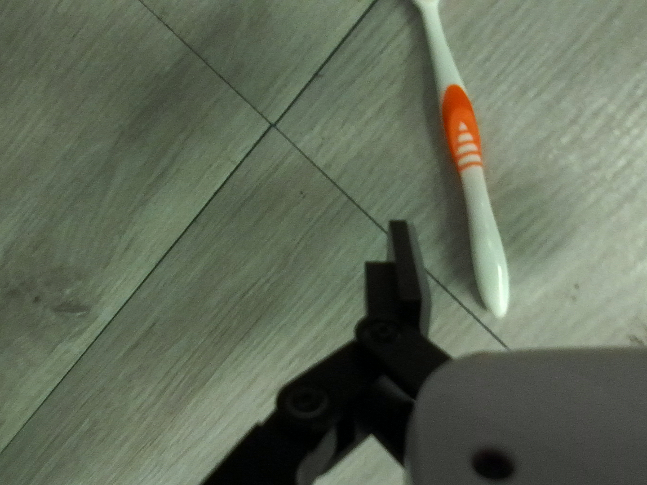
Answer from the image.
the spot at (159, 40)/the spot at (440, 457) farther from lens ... The spot at (159, 40).
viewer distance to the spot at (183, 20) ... 0.219 m.
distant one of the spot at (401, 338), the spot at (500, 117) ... The spot at (500, 117).
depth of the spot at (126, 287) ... 0.242 m.
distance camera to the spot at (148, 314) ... 0.241 m.
